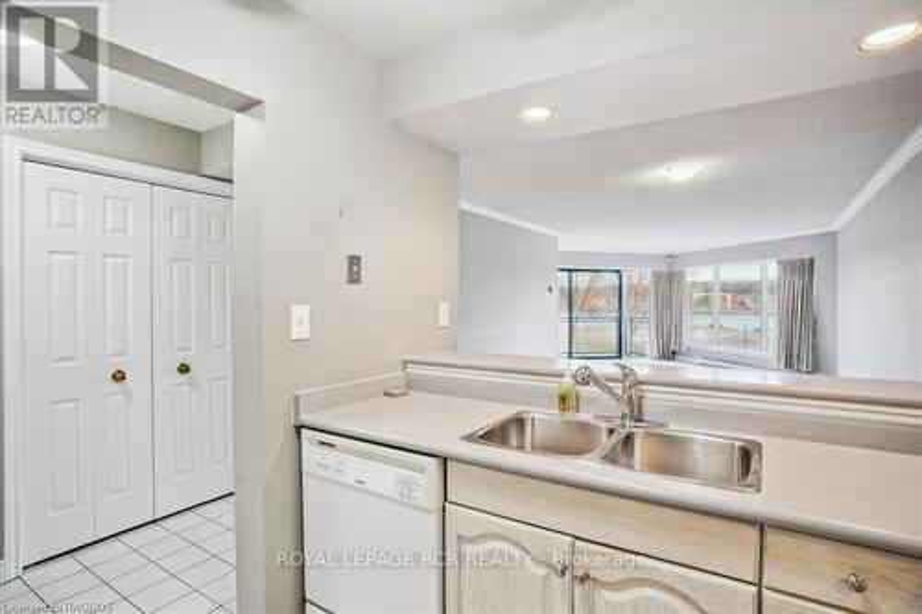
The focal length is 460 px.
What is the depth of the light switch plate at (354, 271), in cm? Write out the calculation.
Edges: (354, 254), (354, 285)
True size ≈ 12.0 cm
Size in the image = 285 - 254 = 31 px
Depth = focal length * true size / size in the image = 460 * 12.0 / 31 = 178.1 cm
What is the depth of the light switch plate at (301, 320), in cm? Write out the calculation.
Edges: (300, 304), (300, 340)
True size ≈ 12.7 cm
Size in the image = 340 - 304 = 36 px
Depth = focal length * true size / size in the image = 460 * 12.7 / 36 = 162.3 cm
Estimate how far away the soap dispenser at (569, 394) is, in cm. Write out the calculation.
Edges: (567, 370), (568, 413)
True size ≈ 15.5 cm
Size in the image = sqrt((568 - 567)^2 + (413 - 370)^2) = 43 px
Depth = focal length * true size / size in the image = 460 * 15.5 / 43 = 165.8 cm
